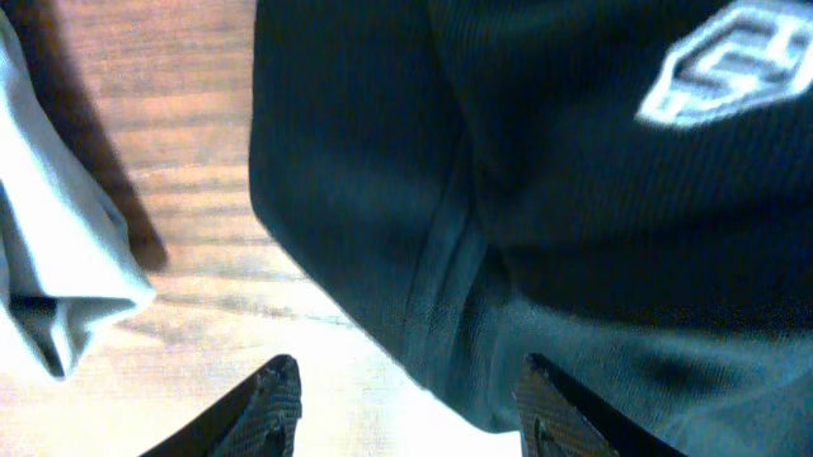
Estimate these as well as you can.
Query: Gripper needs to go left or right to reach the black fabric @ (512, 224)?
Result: right
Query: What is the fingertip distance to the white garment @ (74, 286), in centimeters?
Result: 11
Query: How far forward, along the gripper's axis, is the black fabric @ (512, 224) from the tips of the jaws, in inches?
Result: 2
